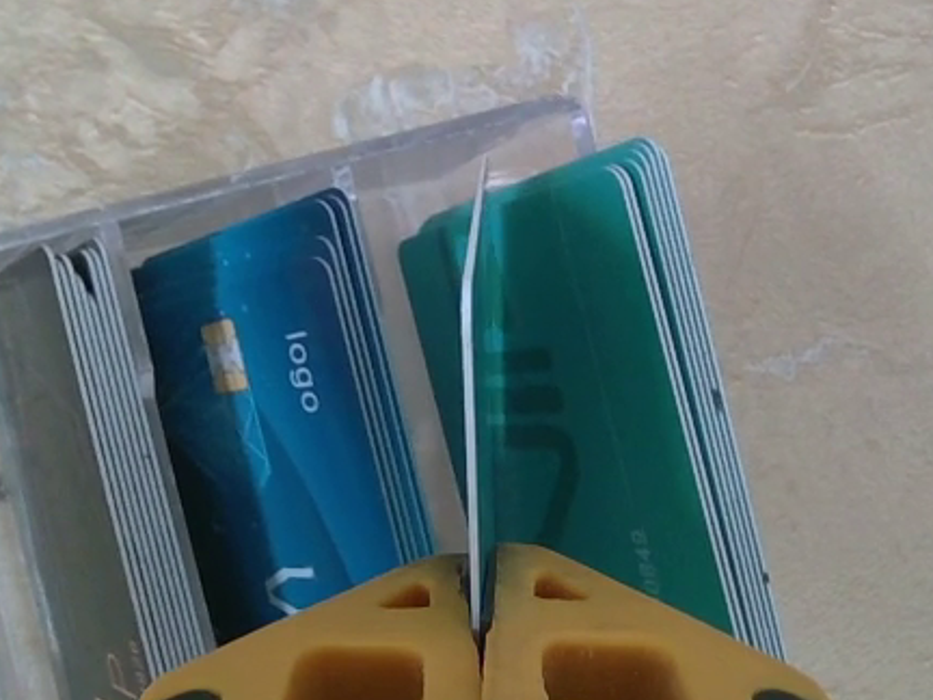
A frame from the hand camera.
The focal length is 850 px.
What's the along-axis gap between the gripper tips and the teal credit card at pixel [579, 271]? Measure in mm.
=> 34mm
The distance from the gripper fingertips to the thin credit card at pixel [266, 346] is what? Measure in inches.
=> 1.9in
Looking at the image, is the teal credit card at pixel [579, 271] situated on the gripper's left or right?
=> right
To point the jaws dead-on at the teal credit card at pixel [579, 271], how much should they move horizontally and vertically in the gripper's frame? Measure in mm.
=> right 12mm, up 23mm
